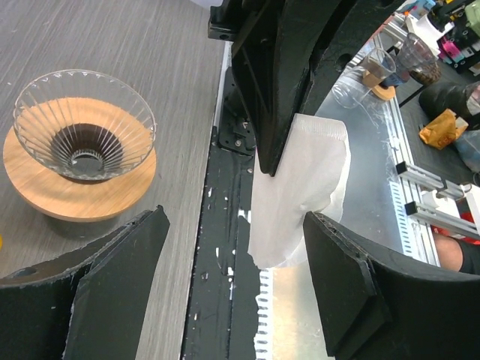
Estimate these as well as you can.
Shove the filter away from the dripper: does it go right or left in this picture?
Right
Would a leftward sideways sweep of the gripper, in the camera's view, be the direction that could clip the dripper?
Yes
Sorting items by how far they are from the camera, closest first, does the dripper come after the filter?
Yes
